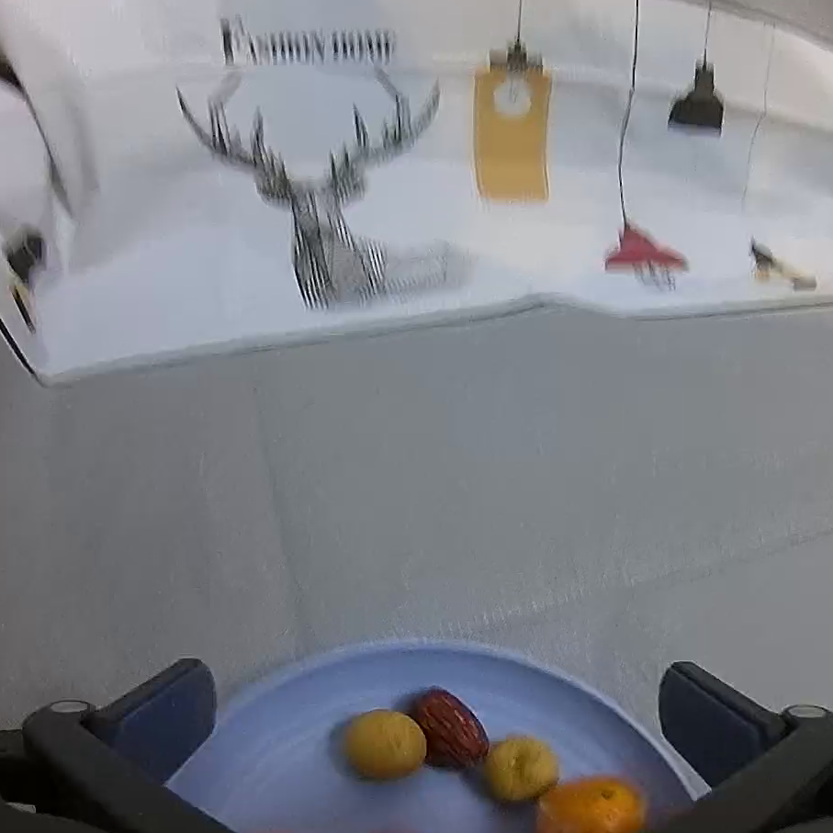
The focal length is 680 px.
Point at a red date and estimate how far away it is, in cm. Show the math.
Pixel: (453, 724)
Opposite edges: (425, 738), (477, 718)
Span in pixels = sqrt((477 - 425)**2 + (738 - 718)**2) = 56 px
Physical span ~ 1.9 cm
Distance = focal length * physical span / span in pixels = 680 * 1.9 / 56 = 23.1 cm
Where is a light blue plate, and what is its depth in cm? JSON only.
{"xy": [296, 716], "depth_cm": 23.0}
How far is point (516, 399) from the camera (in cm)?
37.9
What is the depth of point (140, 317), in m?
0.390
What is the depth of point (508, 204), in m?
0.494
